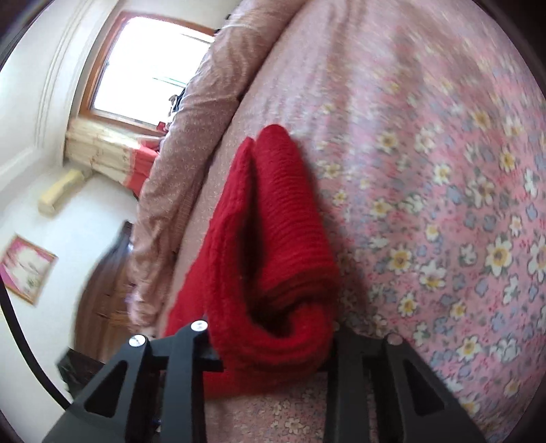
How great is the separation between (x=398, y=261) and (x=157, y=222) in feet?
1.990

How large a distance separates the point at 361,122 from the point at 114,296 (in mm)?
1769

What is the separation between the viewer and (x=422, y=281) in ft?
0.181

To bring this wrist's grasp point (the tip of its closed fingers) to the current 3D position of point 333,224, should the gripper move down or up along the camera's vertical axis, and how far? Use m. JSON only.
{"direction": "up", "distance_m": 0.041}

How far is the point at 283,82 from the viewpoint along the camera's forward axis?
216mm

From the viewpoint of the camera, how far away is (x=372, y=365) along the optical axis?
0.199 feet

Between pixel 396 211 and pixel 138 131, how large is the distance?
282.7 cm

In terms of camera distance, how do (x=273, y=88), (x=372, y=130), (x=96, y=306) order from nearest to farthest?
(x=372, y=130)
(x=273, y=88)
(x=96, y=306)

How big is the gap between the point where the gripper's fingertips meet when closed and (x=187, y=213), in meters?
0.496

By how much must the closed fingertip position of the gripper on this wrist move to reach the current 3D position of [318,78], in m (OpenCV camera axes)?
(0.047, -0.170, 0.010)

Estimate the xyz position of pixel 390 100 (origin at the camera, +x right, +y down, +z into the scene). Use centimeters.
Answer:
(6.2, -6.4, 7.1)

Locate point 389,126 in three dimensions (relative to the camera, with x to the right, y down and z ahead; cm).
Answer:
(5.7, -4.8, 7.3)

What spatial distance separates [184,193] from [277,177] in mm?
477

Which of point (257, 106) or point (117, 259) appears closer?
point (257, 106)

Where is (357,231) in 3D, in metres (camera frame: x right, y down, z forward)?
(0.043, -0.001, 0.087)

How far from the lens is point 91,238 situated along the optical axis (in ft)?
4.930

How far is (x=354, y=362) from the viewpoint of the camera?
0.056 metres

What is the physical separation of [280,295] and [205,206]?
1.204 ft

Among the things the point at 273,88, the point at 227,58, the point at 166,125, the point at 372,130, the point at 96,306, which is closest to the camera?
the point at 372,130

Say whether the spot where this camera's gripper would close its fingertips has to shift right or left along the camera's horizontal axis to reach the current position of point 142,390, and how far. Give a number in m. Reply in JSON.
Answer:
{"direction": "left", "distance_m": 0.042}

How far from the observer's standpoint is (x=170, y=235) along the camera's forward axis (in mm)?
586

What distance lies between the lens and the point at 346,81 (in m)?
0.108

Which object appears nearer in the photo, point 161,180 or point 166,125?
point 161,180

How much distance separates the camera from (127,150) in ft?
6.223

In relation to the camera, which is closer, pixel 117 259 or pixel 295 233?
pixel 295 233

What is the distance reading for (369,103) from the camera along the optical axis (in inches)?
3.39

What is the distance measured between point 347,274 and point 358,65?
13.3 centimetres
